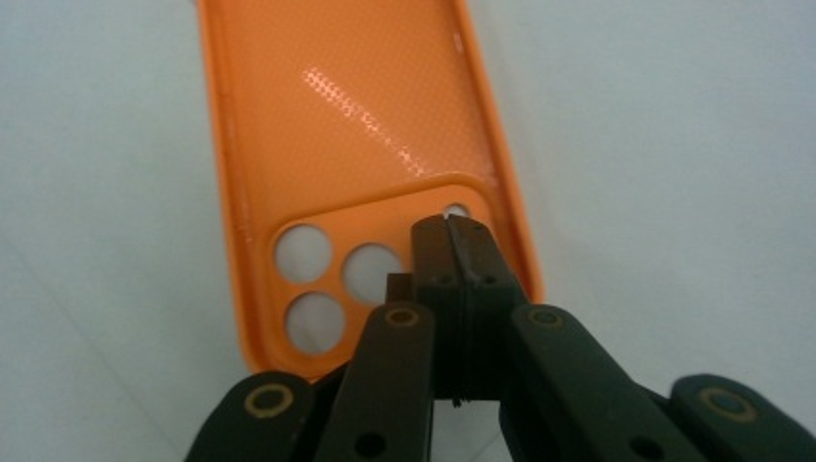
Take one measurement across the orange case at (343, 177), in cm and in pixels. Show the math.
Actual size ≈ 8.2 cm
Endpoints: (222, 194), (508, 156)
Apparent size = √((508 − 222)² + (194 − 156)²) = 289 px
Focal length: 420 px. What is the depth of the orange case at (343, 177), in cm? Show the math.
Distance = focal length × actual size / apparent size = 420 × 8.2 / 289 = 11.9 cm
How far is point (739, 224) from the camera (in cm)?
11.0
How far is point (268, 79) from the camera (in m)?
0.124
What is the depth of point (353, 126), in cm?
12.0
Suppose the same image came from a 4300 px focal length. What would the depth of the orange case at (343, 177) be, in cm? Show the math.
Distance = focal length × actual size / apparent size = 4300 × 8.2 / 289 = 122.0 cm
